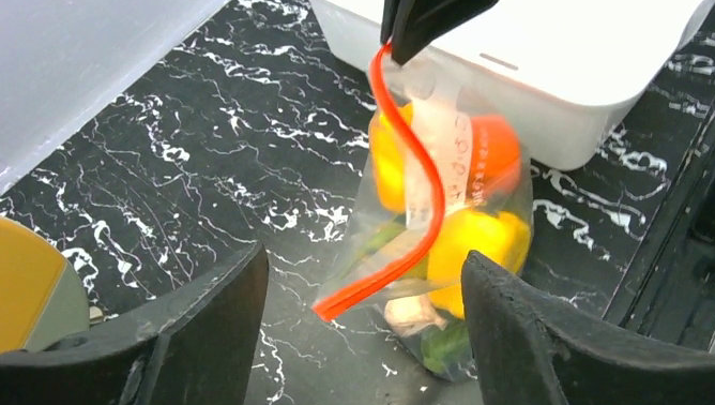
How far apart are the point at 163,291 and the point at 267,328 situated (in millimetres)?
132

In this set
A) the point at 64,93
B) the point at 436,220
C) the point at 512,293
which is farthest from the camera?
the point at 64,93

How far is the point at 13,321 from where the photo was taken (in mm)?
380

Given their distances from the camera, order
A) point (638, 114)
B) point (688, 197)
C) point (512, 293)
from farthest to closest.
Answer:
point (638, 114) → point (688, 197) → point (512, 293)

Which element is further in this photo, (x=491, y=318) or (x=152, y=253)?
(x=152, y=253)

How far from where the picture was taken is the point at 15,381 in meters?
0.049

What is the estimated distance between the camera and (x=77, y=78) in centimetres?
67.2

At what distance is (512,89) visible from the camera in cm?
40.7

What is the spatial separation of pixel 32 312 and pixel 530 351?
0.445 meters

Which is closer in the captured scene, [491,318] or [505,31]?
[491,318]

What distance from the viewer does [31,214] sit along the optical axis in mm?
606

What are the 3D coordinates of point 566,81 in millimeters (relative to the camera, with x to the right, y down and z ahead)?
(167, -96, 362)

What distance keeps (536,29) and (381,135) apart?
0.176 m

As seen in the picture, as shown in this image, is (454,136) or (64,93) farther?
(64,93)

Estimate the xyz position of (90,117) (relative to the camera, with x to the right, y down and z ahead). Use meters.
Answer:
(-0.393, -0.125, 0.684)

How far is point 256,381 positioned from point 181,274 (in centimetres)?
15.4

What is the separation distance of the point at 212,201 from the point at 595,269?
16.58 inches

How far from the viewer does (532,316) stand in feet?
0.285

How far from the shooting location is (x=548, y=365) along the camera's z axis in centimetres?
7.4

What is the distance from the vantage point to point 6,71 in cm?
60.4

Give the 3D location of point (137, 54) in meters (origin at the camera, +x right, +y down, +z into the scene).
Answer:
(-0.340, -0.230, 0.718)

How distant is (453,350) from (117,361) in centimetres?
36.7

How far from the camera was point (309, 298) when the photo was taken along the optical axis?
46.7 cm
